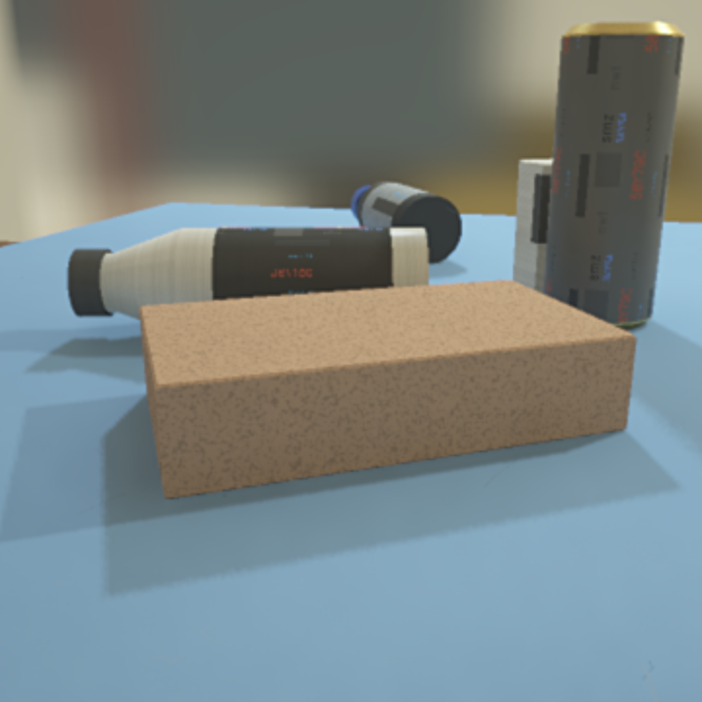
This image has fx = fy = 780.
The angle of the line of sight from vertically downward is 72 degrees.
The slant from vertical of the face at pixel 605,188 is 0 degrees.
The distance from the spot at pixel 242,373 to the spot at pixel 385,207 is 33 centimetres.
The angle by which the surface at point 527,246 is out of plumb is 0 degrees.
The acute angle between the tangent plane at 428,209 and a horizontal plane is 89 degrees.
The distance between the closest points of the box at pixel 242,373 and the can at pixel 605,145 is 5 centimetres.
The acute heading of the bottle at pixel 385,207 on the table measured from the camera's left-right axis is 73 degrees.
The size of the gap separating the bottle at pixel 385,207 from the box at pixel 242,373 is 18 centimetres.
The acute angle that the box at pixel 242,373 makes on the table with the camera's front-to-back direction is 73 degrees.
